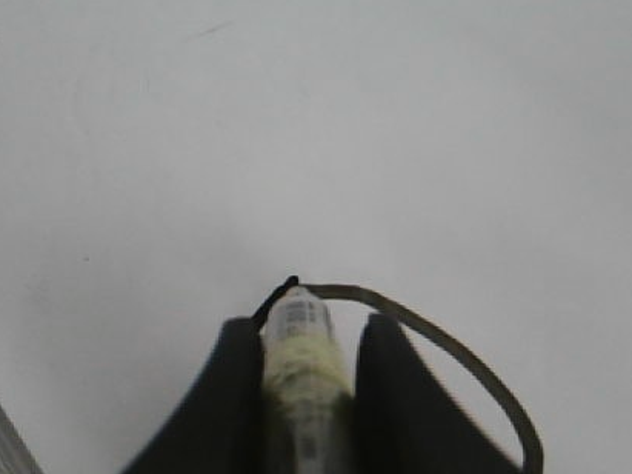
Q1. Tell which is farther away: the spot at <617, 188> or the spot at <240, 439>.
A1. The spot at <617, 188>

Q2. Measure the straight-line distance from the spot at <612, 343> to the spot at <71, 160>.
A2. 154mm

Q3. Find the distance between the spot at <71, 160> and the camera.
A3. 220mm

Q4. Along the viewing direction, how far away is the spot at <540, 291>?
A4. 186mm

